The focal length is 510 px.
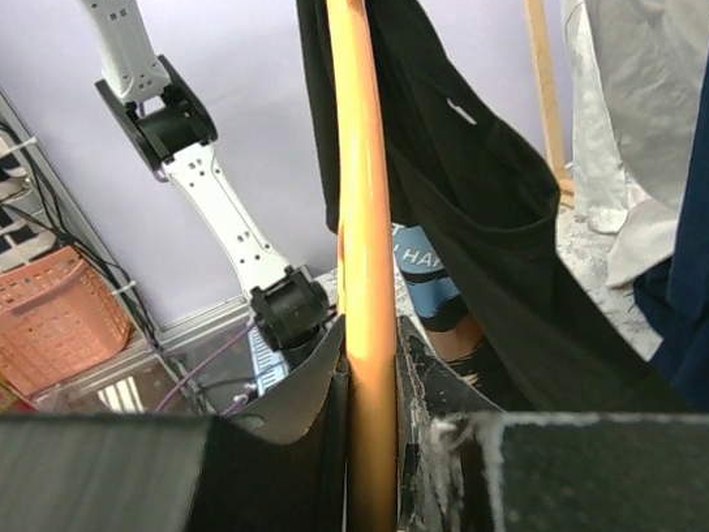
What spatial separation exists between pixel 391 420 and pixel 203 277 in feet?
2.841

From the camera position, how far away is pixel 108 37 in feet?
1.692

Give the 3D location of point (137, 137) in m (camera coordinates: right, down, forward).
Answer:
(-0.247, -0.147, 0.589)

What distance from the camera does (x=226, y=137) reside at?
2.781ft

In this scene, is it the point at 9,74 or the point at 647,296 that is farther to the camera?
the point at 9,74

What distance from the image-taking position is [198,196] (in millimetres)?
599

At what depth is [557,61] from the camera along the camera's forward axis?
2.781 feet

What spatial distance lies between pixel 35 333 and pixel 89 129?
0.342m

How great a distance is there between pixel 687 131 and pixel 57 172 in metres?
0.859

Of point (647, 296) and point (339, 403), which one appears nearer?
point (339, 403)

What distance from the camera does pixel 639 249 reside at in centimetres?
62.0

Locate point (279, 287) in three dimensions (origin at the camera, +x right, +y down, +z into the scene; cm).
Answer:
(-8.7, 2.5, 60.2)

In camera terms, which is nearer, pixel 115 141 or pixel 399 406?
pixel 399 406

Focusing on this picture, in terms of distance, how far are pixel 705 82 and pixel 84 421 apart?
0.361 m

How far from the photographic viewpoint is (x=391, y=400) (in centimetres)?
10.8

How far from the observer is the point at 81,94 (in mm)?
752

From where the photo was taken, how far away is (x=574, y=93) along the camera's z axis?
462mm
